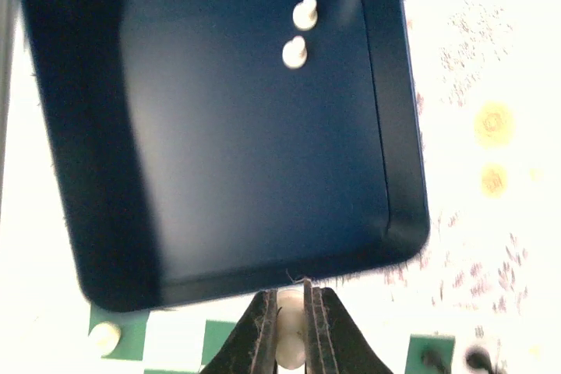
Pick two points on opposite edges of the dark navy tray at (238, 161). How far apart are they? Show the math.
True size ~ 18.4 cm
Edge pixels: (54, 158), (415, 113)
Size in the image = sqrt((415 - 54)**2 + (158 - 113)**2) = 364 px
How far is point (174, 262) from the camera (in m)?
0.22
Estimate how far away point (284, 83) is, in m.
0.22
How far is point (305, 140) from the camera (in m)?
0.22
